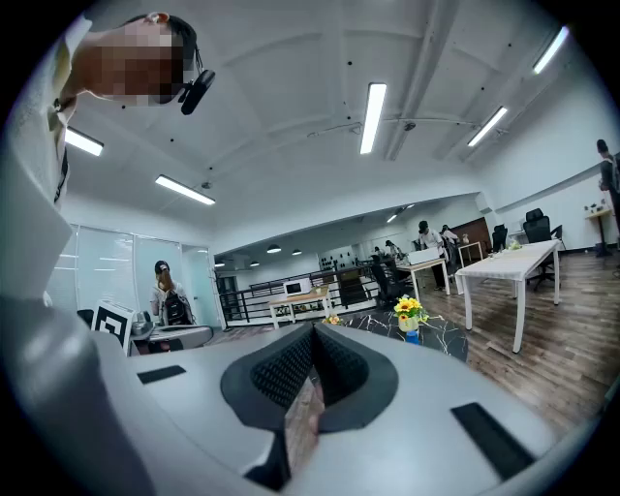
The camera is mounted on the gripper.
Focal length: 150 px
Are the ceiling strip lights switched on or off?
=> The ceiling strip lights are switched on.
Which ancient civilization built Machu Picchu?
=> Machu Picchu was built by the Inca.
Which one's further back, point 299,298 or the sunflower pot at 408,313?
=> point 299,298
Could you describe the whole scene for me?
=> This is a fisheye view of a large, bright room with white walls, strip lights on the ceiling and a wood-look floor. Several people are standing around the room among pale tables and black office chairs, and one person with a blurred face leans in close at the upper left. A grey and black gripper fills the bottom of the view, with a small pot of yellow flowers on a dark table just beyond it.
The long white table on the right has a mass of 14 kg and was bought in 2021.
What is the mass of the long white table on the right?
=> 14 kg
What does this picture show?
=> It shows a wide-angle view past a gripper into a spacious white room with tables, office chairs and several people.
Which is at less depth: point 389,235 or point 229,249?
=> point 229,249
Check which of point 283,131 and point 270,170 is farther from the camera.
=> point 270,170
